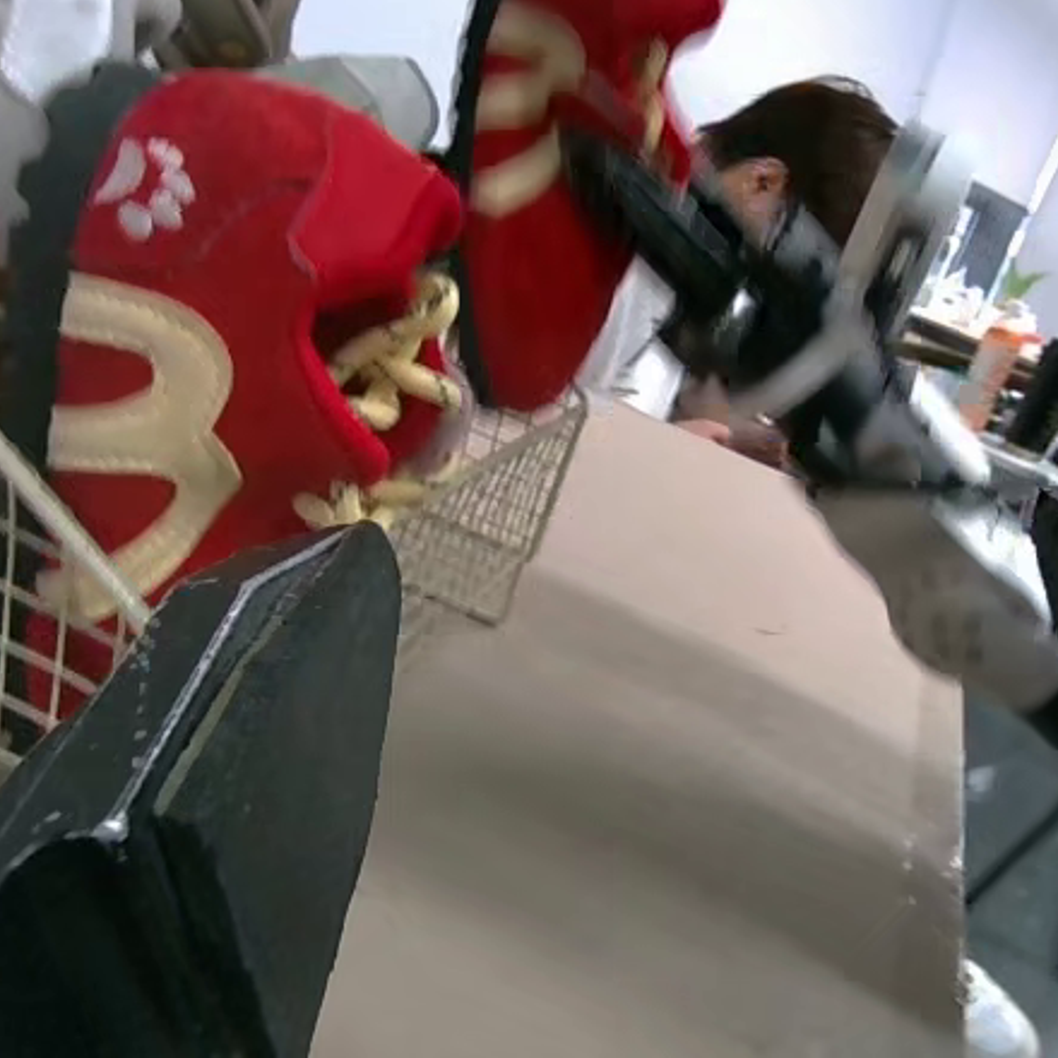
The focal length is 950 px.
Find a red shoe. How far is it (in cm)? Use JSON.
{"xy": [258, 229], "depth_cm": 15.4}
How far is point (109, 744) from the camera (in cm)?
5.9
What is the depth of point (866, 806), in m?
0.370
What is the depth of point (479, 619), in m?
0.405
